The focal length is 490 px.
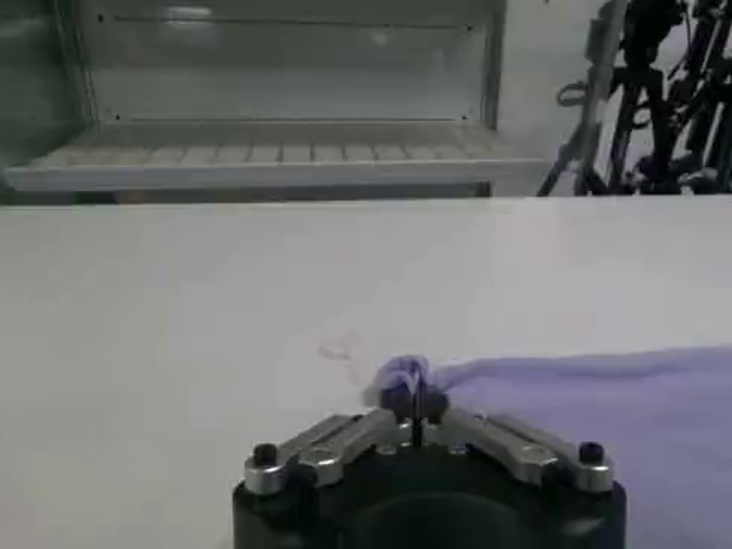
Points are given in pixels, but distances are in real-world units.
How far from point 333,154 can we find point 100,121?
565 mm

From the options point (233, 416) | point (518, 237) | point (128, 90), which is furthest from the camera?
point (128, 90)

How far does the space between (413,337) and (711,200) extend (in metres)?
0.427

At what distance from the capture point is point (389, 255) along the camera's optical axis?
0.372 meters

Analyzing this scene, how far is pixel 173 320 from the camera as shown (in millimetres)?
290

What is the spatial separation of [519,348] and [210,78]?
104.7 cm

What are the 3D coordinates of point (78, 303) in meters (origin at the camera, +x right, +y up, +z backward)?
(-0.175, -0.018, -0.305)

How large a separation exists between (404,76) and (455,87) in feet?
0.412

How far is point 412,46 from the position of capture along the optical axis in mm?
1118

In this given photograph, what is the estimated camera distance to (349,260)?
36.3 centimetres

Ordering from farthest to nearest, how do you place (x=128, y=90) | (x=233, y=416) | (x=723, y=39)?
(x=128, y=90) > (x=723, y=39) > (x=233, y=416)

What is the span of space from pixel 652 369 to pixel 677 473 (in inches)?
2.76

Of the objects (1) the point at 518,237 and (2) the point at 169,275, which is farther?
(1) the point at 518,237

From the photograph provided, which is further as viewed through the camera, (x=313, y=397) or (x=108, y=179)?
(x=108, y=179)

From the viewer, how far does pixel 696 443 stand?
0.664 ft

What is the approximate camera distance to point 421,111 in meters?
1.182

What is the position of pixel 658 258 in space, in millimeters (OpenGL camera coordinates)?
(227, 12, -372)

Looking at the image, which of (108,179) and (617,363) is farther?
(108,179)

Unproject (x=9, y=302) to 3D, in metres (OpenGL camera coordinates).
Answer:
(-0.217, -0.017, -0.305)

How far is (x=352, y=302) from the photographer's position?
0.310 metres

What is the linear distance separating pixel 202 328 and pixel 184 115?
38.80 inches

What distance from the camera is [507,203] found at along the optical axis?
0.481 m

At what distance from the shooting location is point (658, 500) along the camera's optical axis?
0.578 ft
